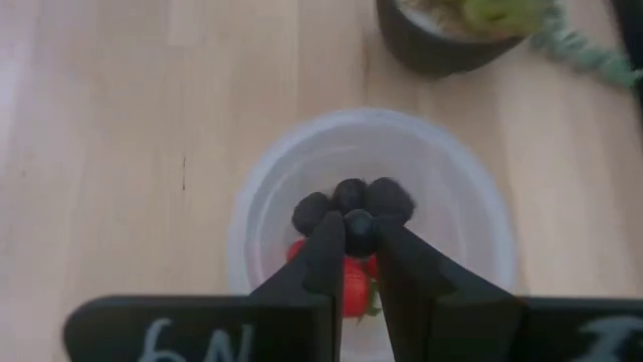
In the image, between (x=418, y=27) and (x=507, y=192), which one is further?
(x=507, y=192)

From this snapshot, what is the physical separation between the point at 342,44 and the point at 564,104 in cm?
16.0

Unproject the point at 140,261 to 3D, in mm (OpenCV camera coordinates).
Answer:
(-107, 48, 195)

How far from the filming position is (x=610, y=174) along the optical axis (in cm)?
21.7

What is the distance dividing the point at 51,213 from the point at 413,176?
215mm

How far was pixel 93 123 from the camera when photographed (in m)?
0.213

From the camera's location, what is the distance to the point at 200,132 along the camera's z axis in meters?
0.214

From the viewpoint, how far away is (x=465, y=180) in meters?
0.150

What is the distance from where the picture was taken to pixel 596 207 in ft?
0.694

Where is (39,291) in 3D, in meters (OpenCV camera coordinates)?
(-0.163, 0.063, 0.190)

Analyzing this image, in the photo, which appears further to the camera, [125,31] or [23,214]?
[125,31]

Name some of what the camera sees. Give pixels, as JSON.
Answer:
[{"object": "dark lumpy berry", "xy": [351, 205]}]

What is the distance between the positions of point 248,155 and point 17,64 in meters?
0.169

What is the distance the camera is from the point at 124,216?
0.659 feet

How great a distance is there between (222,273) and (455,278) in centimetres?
16.0

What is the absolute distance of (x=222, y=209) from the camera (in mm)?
204

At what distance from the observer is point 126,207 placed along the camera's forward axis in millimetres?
202

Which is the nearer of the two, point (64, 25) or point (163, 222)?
point (163, 222)
